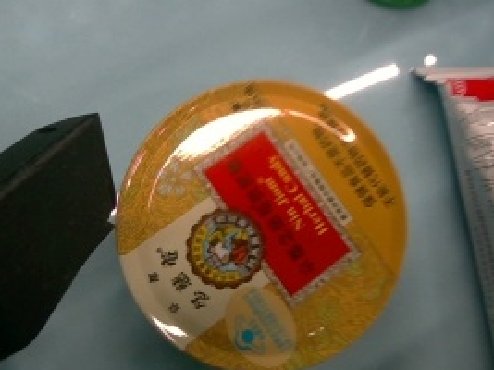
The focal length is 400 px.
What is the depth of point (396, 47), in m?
0.14
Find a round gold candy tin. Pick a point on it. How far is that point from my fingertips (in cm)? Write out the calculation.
Where the fingertips would meet: at (300, 149), depth ≈ 10.8 cm
Round gold candy tin: at (261, 208), depth ≈ 9.6 cm
Forward = object depth − fingertip depth = 9.6 − 10.8 = -1.2 cm
Right of the fingertips ≈ -1.0 cm
Down from the fingertips ≈ 1.5 cm
Distance = √(forward² + right² + down²) = √((-1.2)² + (-1.0)² + 1.5²) = 2.2 cm
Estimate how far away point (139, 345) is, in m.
0.11
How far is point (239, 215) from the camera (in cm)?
9.5
